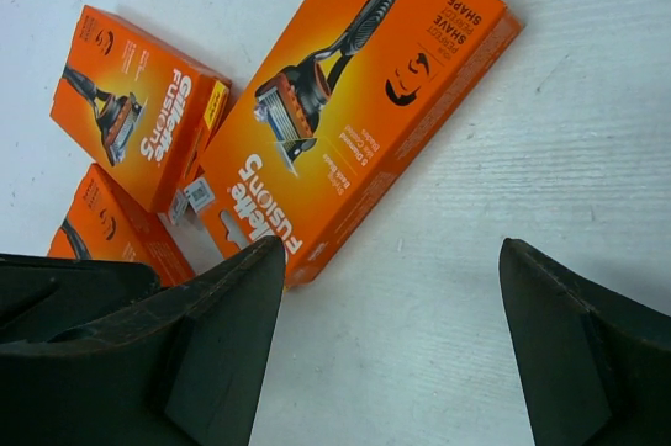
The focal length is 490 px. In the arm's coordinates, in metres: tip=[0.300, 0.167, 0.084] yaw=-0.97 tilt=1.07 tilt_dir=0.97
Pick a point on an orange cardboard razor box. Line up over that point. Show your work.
Orange cardboard razor box: pixel (396, 32)
Where the gripper would land: (487, 236)
Gap right in the picture ≈ -0.033 m
Gap up in the picture ≈ 0.094 m
Picture right, in the arm's axes = (cos(yaw), sin(yaw)) = (cos(-0.97), sin(-0.97)) = (0.565, -0.825)
Picture up, in the arm's axes = (-sin(yaw), cos(yaw)) = (0.825, 0.565)
Move = gap right × picture right + gap up × picture up = -0.033 × (0.565, -0.825) + 0.094 × (0.825, 0.565) = (0.059, 0.080) m
Target = tip + move = (0.300, 0.167) + (0.059, 0.080) = (0.359, 0.247) m
Distance to move = √(0.059² + 0.080²) = 0.099 m
Already lined up (within 0.02 m)? 0.099 ≥ 0.02, so no
